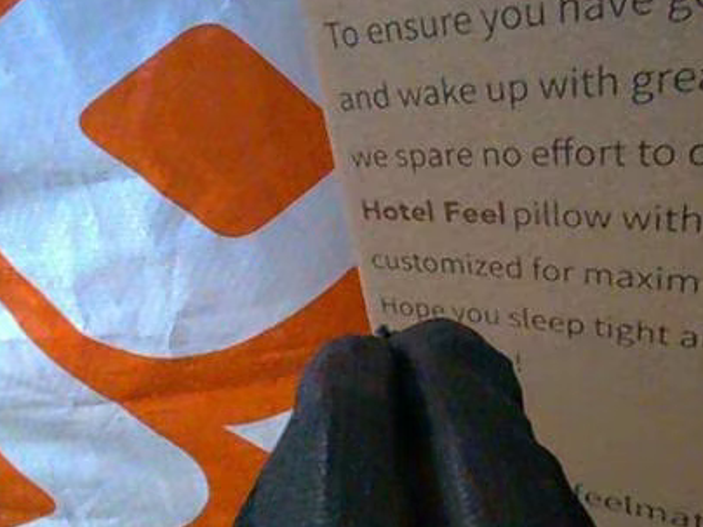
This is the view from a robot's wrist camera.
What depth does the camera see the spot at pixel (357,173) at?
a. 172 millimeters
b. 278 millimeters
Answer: a. 172 millimeters
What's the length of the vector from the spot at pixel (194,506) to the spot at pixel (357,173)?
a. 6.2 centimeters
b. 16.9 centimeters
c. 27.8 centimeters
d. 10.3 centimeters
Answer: b. 16.9 centimeters
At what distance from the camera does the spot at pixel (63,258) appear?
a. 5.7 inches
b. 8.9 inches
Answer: b. 8.9 inches
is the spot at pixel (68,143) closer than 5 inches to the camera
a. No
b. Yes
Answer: a. No
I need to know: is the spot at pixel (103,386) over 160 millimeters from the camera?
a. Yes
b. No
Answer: a. Yes
